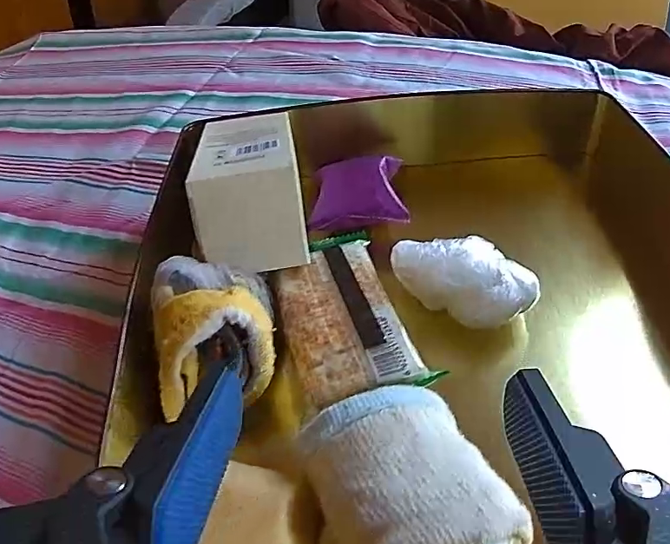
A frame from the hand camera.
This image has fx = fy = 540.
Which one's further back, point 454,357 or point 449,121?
Point 449,121.

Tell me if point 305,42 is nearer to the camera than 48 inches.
Yes.

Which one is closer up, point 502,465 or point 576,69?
Point 502,465.

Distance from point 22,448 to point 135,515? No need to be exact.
7 inches.

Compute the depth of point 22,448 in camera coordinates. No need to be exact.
8 inches.

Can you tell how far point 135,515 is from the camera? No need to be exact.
3 inches.

